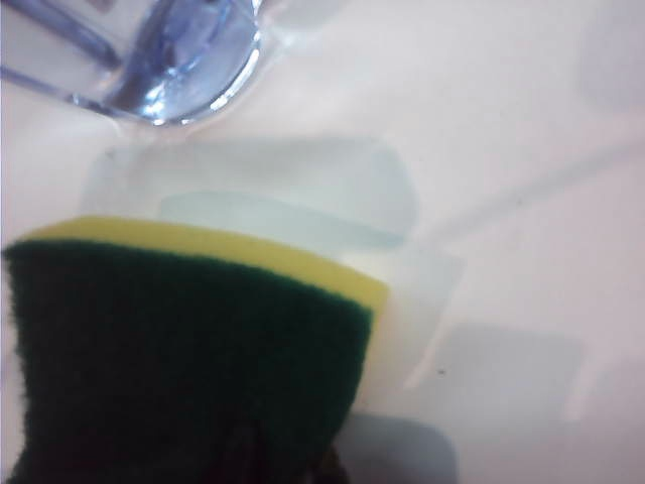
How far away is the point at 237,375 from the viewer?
0.105 meters

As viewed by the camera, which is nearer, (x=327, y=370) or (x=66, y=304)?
(x=327, y=370)

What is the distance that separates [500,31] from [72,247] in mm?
115

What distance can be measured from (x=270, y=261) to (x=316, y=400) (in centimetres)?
3.2

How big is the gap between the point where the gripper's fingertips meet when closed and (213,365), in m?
0.022

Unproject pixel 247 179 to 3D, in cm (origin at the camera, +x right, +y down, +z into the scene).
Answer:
(-1.9, -1.5, 11.0)

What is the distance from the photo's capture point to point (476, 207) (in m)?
0.094

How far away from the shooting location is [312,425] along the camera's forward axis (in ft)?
0.331

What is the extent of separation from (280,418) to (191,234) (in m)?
0.048

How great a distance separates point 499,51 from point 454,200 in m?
0.031

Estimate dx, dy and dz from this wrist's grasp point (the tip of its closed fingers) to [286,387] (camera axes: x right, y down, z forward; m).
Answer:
(0.000, -0.005, 0.006)

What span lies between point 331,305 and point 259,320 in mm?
17

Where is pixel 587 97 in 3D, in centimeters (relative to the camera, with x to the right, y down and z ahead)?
(5.0, -2.8, 8.8)

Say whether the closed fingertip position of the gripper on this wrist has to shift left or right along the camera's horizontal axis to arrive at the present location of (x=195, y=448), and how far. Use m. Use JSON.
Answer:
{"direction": "left", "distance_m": 0.022}

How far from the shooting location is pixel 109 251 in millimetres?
118

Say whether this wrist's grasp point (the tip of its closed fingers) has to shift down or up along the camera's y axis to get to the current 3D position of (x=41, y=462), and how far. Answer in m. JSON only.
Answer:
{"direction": "down", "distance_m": 0.022}

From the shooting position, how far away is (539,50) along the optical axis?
0.299 feet

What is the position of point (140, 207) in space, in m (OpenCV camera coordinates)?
(-0.049, -0.009, 0.119)

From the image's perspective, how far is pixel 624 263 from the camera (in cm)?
8.6

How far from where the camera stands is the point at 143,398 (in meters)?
0.112

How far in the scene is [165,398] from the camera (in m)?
0.110

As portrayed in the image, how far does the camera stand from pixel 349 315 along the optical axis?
99 mm

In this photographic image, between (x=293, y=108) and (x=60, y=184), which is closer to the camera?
(x=293, y=108)

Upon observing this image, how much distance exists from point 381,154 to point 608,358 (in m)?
0.060

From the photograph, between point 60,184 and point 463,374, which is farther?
point 60,184
